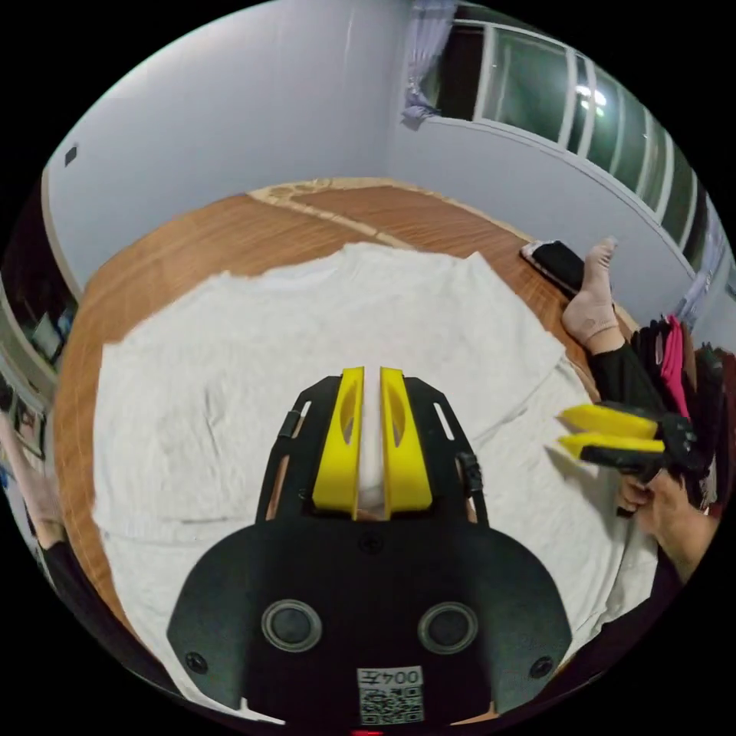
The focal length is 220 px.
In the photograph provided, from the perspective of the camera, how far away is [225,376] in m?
0.225

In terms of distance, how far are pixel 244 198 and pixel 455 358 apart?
1166 millimetres

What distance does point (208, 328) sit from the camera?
25.8cm

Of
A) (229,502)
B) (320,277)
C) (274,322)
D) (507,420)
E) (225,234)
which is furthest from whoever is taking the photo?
(225,234)

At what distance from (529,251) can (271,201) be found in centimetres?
100.3

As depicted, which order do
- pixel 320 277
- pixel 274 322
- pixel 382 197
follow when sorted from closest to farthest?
pixel 274 322
pixel 320 277
pixel 382 197

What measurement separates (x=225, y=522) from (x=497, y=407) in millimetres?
321

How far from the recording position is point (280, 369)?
0.789ft

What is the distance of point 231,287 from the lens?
30.9 centimetres

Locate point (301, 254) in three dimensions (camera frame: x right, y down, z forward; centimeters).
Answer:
(-14.8, -25.4, 40.0)

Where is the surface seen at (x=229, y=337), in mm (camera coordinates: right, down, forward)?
(-194, -52, 255)

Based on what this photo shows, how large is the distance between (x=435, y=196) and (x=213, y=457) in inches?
57.49

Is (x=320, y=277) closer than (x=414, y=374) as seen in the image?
No

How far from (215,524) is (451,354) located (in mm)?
327

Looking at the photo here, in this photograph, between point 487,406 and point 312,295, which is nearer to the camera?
point 487,406

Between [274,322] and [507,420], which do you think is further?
[274,322]

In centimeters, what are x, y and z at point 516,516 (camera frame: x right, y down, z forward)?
(16.2, 15.7, 18.0)

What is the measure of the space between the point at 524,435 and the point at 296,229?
0.664 meters

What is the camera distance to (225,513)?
5.81 inches

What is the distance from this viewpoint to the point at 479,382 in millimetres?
257

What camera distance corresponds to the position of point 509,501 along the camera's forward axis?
19.0 cm

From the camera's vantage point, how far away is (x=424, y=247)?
19.00 inches

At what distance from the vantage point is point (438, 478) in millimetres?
69
